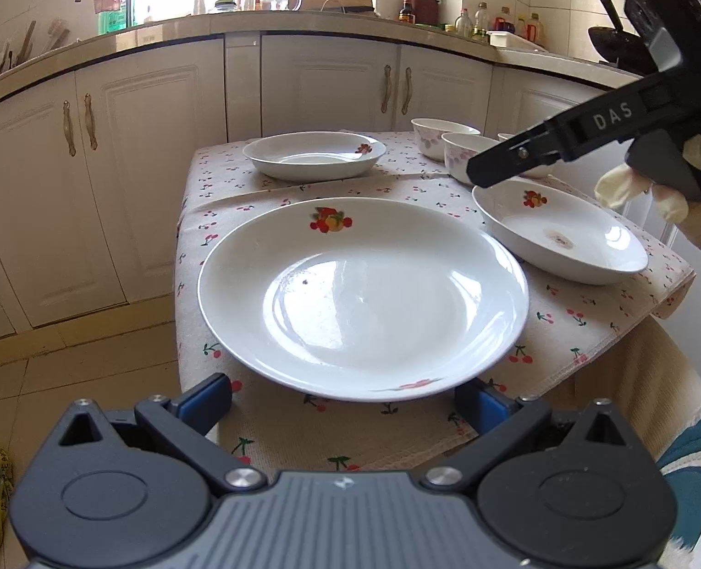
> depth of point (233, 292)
It's roughly 7.0 inches from the lens.
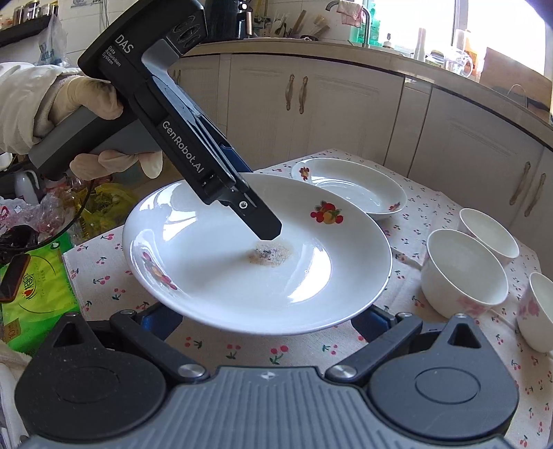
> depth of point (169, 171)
It's roughly 63.8 inches from the lens.
